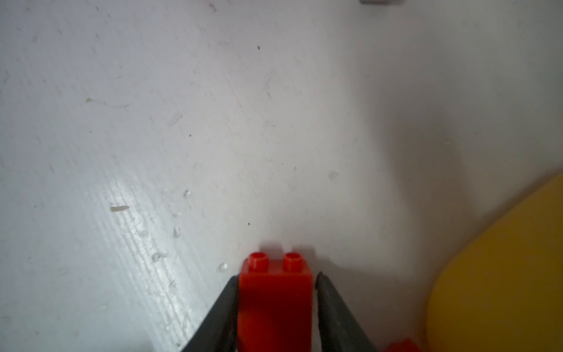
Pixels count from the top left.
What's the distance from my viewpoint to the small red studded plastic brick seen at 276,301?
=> 82mm
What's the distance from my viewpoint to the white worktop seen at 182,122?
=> 98mm
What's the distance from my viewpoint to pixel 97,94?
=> 96mm
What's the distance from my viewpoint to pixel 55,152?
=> 94mm
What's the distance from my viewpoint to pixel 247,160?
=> 100mm
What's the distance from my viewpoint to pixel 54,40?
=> 95mm
